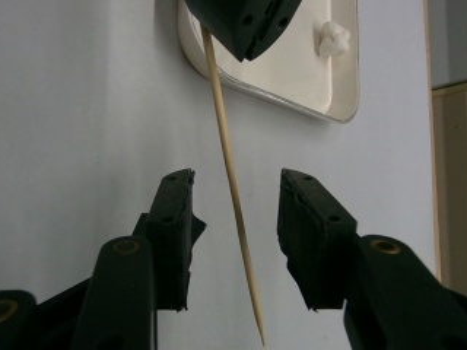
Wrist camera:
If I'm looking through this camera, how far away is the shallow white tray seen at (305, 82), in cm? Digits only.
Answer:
21
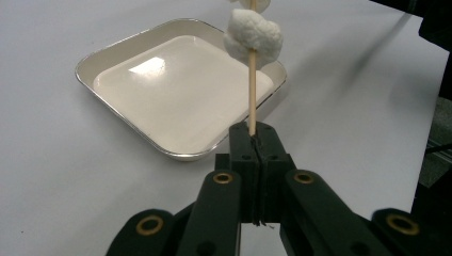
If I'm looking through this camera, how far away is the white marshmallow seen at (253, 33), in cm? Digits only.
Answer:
11
